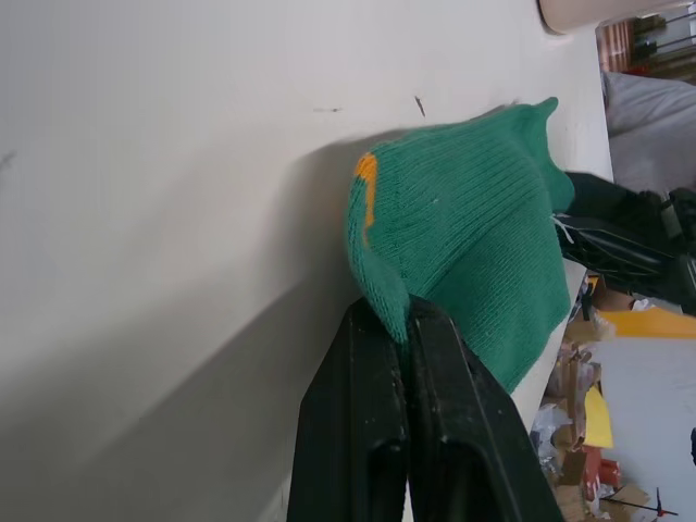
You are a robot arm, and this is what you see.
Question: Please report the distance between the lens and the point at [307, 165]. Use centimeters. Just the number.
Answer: 9.1

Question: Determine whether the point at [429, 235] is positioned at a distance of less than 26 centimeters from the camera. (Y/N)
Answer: Y

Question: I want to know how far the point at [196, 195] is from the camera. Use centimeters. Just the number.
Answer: 7.1

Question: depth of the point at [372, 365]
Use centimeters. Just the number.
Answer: 6.9

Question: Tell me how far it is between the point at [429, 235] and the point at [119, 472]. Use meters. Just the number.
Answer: 0.081

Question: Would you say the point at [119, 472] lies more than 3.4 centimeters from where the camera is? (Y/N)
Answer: Y

